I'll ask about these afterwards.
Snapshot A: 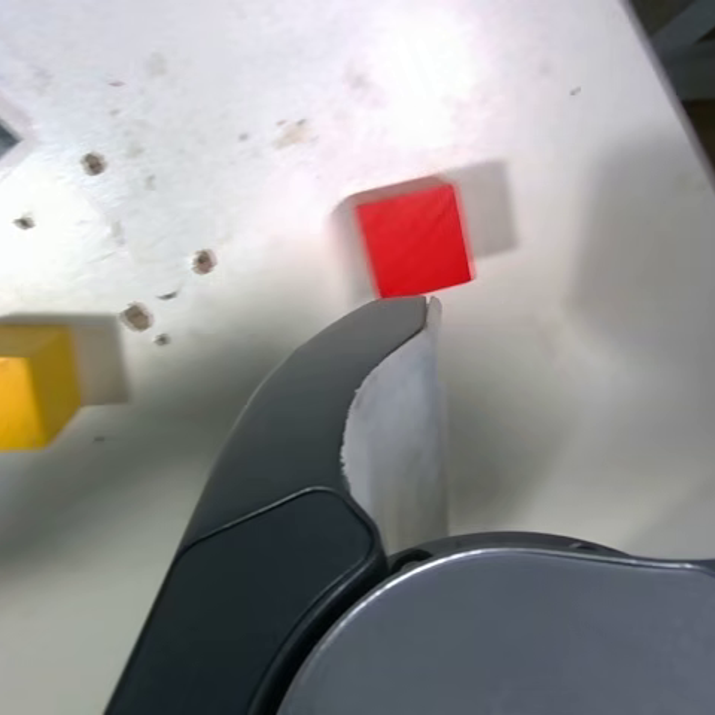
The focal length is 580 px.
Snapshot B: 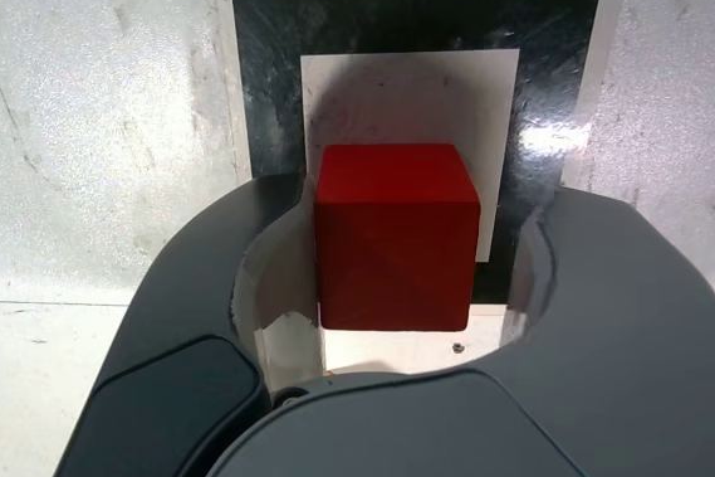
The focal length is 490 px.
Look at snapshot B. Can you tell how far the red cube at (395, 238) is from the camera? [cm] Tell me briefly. Seen from the camera, the red cube at (395, 238) lies at a depth of 11.5 cm.
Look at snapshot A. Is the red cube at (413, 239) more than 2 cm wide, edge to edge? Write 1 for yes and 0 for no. 1
